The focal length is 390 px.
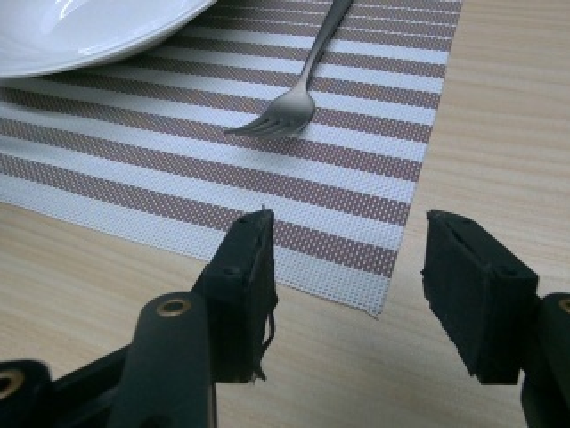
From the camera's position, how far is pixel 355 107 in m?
0.191

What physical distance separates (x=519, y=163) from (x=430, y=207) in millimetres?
45

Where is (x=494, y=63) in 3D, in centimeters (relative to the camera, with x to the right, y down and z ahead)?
(10.9, -7.8, 19.2)

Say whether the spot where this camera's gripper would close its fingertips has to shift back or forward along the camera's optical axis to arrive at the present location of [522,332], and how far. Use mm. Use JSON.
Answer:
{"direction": "back", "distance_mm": 44}

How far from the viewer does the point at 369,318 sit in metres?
0.135

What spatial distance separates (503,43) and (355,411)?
198 mm

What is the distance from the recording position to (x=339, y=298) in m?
0.141

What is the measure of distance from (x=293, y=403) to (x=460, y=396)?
0.053m

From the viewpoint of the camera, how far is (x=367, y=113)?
0.188 metres

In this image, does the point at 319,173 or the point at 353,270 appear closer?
the point at 353,270

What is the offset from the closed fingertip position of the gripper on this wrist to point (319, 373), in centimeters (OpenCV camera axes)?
(-0.6, 4.7, 1.7)

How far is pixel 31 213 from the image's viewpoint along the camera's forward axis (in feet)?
0.629

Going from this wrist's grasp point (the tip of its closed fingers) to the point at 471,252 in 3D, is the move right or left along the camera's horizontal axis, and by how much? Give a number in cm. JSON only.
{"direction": "right", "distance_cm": 1.9}

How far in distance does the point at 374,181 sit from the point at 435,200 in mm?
27

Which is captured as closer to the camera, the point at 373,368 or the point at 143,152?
the point at 373,368

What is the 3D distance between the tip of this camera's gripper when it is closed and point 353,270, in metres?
0.038

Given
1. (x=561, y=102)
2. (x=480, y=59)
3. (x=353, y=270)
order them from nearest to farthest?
(x=353, y=270) < (x=561, y=102) < (x=480, y=59)

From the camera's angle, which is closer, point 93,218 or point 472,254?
point 472,254

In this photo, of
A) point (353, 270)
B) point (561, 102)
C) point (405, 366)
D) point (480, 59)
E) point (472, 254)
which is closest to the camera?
point (472, 254)

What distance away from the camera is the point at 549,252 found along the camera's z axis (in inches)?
5.32

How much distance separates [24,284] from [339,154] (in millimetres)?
146

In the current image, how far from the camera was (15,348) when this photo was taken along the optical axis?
0.155m

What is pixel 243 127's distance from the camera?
18.8 cm

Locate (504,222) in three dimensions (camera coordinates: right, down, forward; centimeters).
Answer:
(8.6, 0.3, 14.5)

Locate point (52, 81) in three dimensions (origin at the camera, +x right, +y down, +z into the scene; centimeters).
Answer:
(-14.2, -8.2, 24.9)

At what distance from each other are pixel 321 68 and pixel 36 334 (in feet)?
0.590

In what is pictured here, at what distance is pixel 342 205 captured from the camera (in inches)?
6.36
